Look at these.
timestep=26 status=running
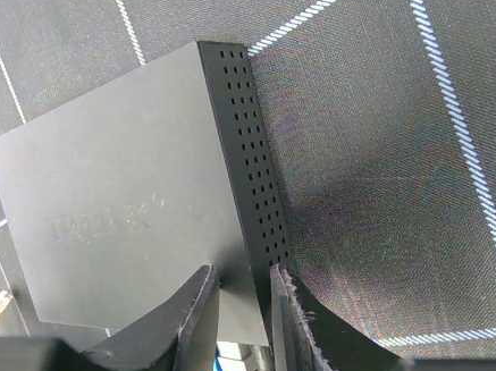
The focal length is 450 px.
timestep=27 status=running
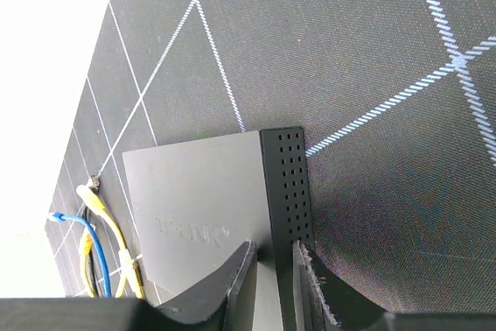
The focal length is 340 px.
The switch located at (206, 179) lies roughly 52 millimetres from the fingertips.
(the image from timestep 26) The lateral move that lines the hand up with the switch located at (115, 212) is 52 millimetres left.
